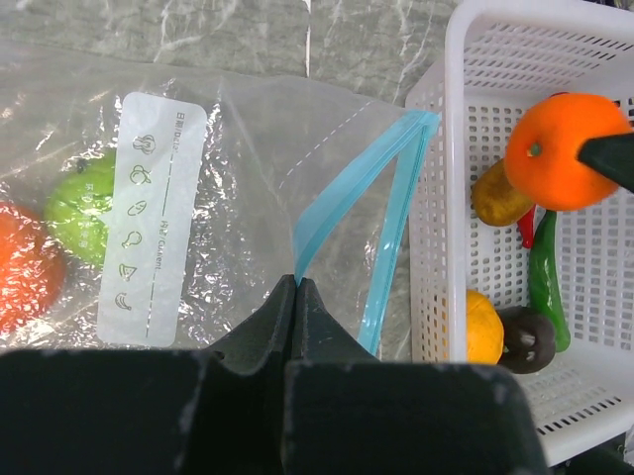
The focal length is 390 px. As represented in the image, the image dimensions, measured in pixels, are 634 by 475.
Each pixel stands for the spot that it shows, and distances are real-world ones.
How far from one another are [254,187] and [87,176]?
114 millimetres

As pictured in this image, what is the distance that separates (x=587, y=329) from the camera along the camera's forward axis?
41.1cm

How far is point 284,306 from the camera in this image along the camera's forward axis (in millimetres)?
110

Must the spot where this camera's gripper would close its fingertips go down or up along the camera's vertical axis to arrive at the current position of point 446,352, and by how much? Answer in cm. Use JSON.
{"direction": "down", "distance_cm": 6.5}

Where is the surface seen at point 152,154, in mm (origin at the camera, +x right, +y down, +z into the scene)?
(-115, -60, 272)

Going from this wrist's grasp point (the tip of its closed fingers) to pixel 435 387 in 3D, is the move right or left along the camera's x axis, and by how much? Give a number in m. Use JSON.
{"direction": "right", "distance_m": 0.016}

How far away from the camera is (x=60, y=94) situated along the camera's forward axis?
0.249 m

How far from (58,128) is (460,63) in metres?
0.261

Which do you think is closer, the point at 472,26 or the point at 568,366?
the point at 472,26

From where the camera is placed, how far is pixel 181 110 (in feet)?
0.913

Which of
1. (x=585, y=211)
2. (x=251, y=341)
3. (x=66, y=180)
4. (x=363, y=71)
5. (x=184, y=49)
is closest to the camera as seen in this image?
(x=251, y=341)

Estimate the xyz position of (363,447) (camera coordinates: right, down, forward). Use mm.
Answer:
(4, 16, 29)

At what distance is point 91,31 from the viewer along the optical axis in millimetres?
253

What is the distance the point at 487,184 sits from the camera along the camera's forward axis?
13.81 inches

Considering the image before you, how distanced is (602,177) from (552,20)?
0.130 metres

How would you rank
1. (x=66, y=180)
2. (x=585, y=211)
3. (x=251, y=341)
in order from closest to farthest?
1. (x=251, y=341)
2. (x=66, y=180)
3. (x=585, y=211)

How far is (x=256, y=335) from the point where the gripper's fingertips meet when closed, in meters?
0.062

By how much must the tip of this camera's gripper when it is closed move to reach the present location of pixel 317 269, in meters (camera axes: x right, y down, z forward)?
(0.007, 0.007, 0.181)

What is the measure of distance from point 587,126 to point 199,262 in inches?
10.47

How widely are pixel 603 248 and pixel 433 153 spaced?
0.799 feet

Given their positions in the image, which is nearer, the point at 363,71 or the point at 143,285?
the point at 143,285

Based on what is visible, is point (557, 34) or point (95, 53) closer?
point (95, 53)

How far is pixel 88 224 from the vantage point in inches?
10.03

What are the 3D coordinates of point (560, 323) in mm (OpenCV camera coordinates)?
(253, 86, 397)

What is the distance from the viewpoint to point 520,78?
13.96 inches

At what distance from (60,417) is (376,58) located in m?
0.359

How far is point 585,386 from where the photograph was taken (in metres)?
0.386
